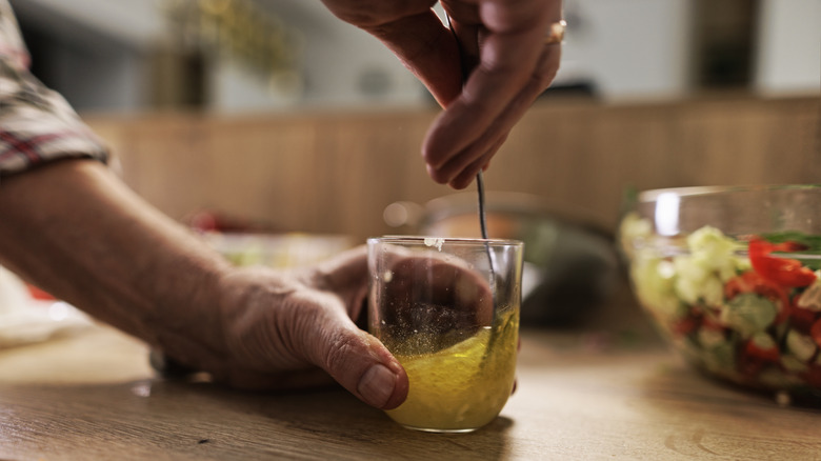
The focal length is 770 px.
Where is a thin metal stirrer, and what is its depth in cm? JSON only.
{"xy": [480, 212], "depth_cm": 39.4}
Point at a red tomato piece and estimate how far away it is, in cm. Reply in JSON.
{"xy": [779, 264], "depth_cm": 43.0}
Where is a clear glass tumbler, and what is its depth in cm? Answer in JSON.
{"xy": [447, 325], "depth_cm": 37.0}
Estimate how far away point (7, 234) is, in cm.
46.9
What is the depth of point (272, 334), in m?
0.421
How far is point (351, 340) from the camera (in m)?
0.374
